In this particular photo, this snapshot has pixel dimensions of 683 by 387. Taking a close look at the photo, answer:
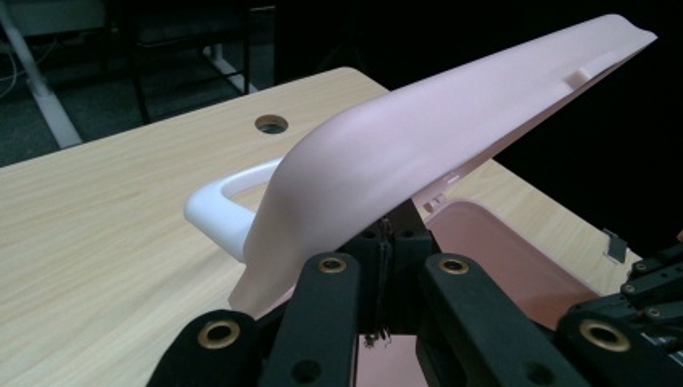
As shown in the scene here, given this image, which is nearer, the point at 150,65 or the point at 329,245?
the point at 329,245

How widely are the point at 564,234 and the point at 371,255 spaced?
48.7 centimetres

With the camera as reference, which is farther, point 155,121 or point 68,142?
point 155,121

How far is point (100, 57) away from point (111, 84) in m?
0.251

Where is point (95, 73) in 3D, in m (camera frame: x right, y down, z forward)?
(-1.122, -0.549, 1.583)

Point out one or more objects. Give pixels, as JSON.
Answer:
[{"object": "white handle", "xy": [221, 207]}, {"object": "lid", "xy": [435, 137]}]

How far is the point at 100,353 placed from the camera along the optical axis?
28.3 cm

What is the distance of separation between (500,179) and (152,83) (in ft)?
5.342

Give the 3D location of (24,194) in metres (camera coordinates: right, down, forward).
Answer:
(-0.340, 0.001, 0.372)

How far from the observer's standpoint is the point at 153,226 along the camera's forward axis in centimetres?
37.3

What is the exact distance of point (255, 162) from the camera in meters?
0.466

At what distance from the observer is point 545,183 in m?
1.015

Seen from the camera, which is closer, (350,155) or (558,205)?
(350,155)

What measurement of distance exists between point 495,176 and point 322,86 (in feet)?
1.087

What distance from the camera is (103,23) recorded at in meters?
1.319

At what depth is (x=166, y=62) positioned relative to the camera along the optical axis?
5.752 feet

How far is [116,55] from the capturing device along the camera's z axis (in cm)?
170.3

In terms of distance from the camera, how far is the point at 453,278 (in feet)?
0.228
